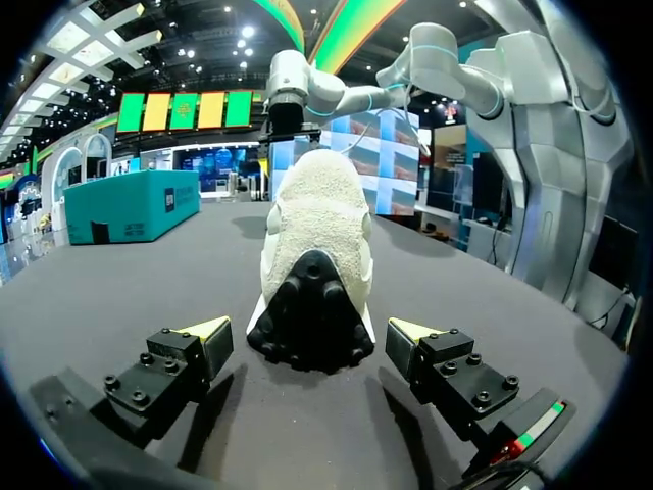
[INFO] Distance (the surface at <428, 288>, the surface at <398, 157>): 2.74 m.
[INFO] Distance (the surface at <268, 390>, the surface at <189, 107>): 6.53 m.
[INFO] Distance (the surface at <328, 65>, the surface at <186, 334>): 5.99 m.
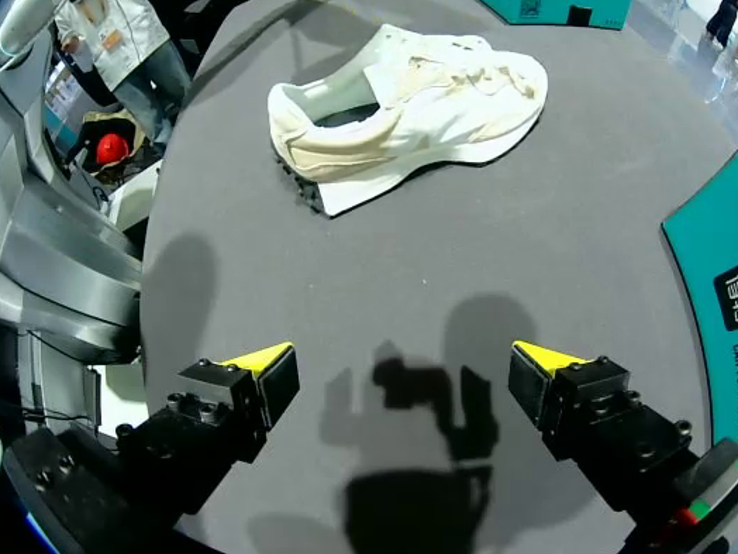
[INFO] Distance (the surface at <417, 396>, the surface at <541, 391>): 0.15 m.
[INFO] Distance (the surface at <359, 41>, the surface at <520, 377>): 0.50 m.
[INFO] Distance (the surface at <590, 174>, the surface at <362, 200>): 0.24 m.
